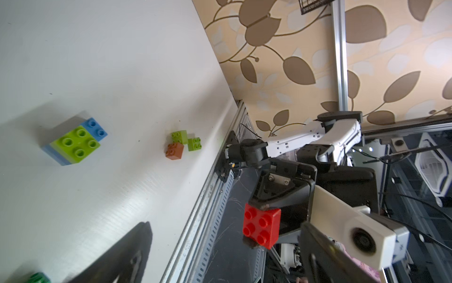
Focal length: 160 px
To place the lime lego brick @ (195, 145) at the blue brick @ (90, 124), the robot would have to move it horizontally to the left in the image.
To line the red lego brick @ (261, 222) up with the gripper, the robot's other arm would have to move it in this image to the left.
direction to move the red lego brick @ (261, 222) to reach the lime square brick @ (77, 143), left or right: left
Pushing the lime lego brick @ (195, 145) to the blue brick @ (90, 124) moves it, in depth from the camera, closer
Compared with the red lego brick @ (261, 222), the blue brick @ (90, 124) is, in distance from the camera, farther.
